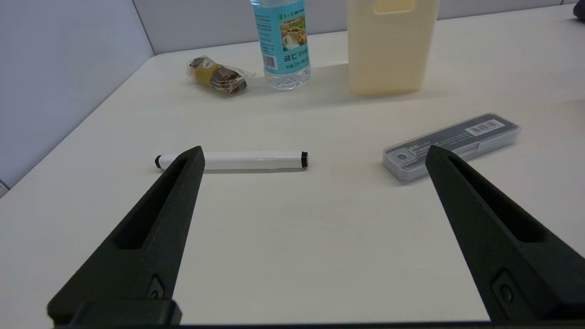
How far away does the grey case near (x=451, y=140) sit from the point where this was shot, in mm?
261
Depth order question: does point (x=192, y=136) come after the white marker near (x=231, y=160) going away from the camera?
yep
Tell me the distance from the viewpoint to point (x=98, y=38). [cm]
46.1
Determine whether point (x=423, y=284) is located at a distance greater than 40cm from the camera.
nope
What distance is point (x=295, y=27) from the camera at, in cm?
36.5
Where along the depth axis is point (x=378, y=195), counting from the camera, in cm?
24.0
